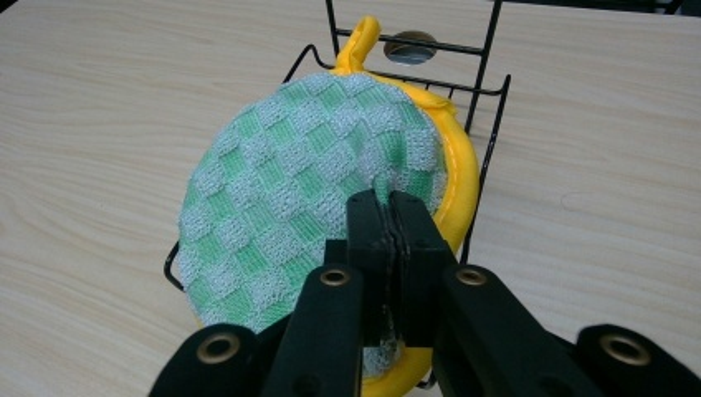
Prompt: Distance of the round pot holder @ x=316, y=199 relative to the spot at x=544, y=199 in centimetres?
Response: They're about 19.1 cm apart.

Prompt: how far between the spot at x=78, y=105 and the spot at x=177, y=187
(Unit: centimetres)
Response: Around 17.8 cm.

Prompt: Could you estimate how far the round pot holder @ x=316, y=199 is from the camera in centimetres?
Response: 10.9 cm or so.

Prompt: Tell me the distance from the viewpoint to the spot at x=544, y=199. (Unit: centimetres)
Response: About 23.9 cm.

